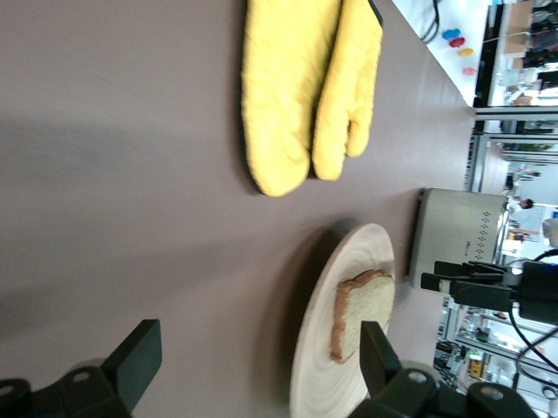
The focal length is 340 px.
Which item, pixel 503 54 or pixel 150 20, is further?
pixel 503 54

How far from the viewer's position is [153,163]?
0.221 meters

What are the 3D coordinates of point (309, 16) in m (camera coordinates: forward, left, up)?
(0.302, -0.025, 0.177)

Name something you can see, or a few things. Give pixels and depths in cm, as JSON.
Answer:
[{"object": "mitts", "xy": [296, 87], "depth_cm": 30.7}]

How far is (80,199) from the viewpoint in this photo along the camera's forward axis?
189mm

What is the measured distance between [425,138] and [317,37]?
53.7 cm

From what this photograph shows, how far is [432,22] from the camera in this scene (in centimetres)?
67.3

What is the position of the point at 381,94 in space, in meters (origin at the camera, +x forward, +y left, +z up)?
(0.516, -0.153, 0.182)

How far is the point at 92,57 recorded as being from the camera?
18.2cm

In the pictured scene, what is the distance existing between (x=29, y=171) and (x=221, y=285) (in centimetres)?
16.8

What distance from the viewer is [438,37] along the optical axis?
0.730 m

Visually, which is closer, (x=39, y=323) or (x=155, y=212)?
(x=39, y=323)

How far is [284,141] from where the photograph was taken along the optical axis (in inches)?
11.94

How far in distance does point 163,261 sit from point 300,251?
0.184m

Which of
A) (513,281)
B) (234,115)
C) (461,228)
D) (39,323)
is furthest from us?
(461,228)

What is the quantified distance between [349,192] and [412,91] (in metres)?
0.308

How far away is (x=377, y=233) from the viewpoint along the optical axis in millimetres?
465

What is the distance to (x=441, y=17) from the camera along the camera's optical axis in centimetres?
72.8
